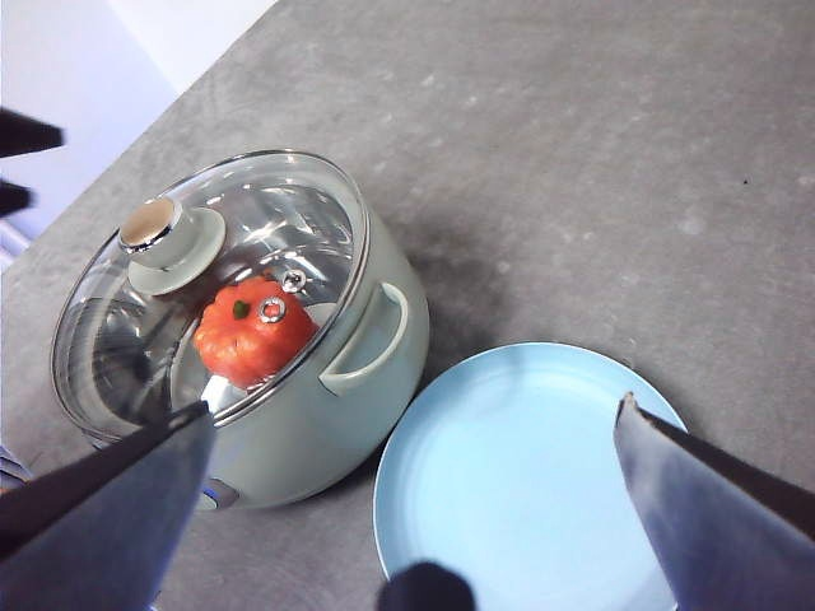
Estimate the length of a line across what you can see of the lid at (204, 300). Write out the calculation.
True size ≈ 23.2 cm
Endpoints: (85, 430), (331, 163)
Apparent size = √((331 - 85)² + (430 - 163)²) = 363 px
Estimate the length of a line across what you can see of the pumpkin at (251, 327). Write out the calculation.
True size ≈ 7.4 cm
Endpoints: (211, 371), (285, 292)
Apparent size = √((285 - 211)² + (371 - 292)²) = 108 px
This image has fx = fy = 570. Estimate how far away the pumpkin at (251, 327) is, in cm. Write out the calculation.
Distance from the camera = focal length · true size / apparent size = 570 · 7.4 / 108 = 39.1 cm
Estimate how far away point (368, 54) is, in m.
0.758
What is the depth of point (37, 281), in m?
0.722
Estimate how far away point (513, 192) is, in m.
0.522
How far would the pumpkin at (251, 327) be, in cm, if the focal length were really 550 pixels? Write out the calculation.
Distance from the camera = focal length · true size / apparent size = 550 · 7.4 / 108 = 37.7 cm
